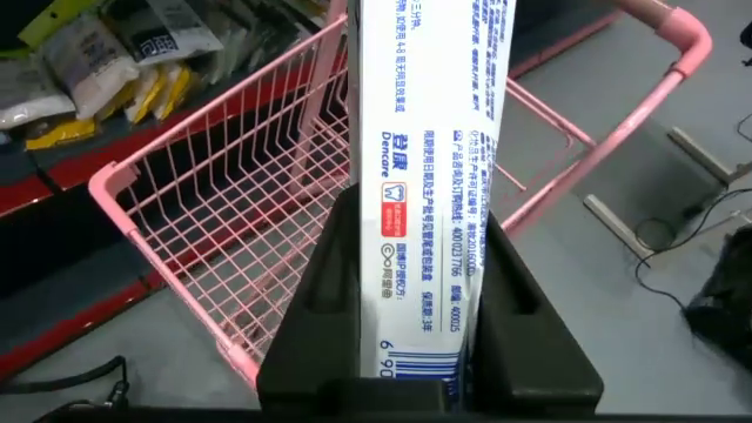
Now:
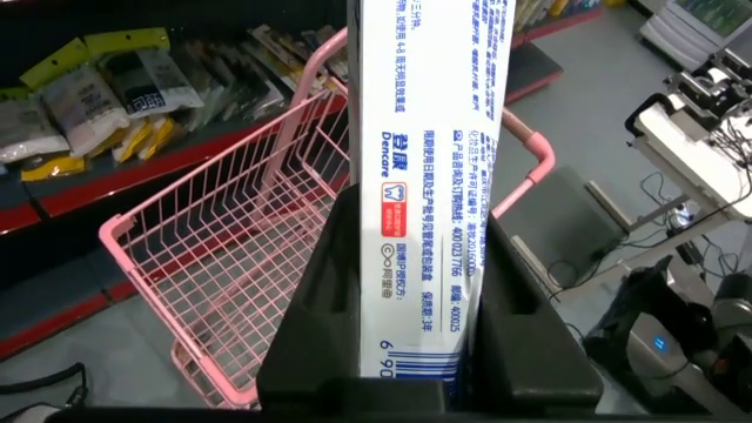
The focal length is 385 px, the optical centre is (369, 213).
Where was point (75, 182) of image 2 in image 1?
[86, 149]
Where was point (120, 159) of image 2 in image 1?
[134, 119]
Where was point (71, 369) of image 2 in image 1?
[110, 363]
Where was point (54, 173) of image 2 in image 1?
[61, 139]
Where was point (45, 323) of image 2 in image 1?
[83, 315]
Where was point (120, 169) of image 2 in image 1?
[135, 132]
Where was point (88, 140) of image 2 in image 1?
[95, 97]
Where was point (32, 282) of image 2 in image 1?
[67, 271]
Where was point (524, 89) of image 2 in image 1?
[586, 30]
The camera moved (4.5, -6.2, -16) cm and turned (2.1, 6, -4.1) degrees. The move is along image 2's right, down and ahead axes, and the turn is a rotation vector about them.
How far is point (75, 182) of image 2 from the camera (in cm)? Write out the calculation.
Match in image 1: (86, 149)
Lens distortion: small
Corrected for the turn = (86, 149) rotated by (-2.1, -6, 4.1) degrees = (26, 135)
Disparity in x = 26 - 75 = -49 px
Pixels from centre = 26 - 369 = -343 px
Depth = (focal length * move right - pixels from centre * move ahead) / disparity = (385 * 4.5 - (-343) * (-16)) / (-49) = (1732.5 - 5488) / (-49) = -3755.5 / (-49) = 76.6 cm
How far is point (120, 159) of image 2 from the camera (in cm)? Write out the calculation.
Match in image 1: (134, 119)
Lens distortion: small
Corrected for the turn = (134, 119) rotated by (-2.1, -6, 4.1) degrees = (85, 109)
Disparity in y = 109 - 159 = -50 px
Pixels from centre = 109 - 213 = -104 px
Depth = (focal length * move down - pixels from centre * move ahead) / disparity = (385 * (-6.2) - (-104) * (-16)) / (-50) = (-2387 - 1664) / (-50) = -4051 / (-50) = 81.0 cm
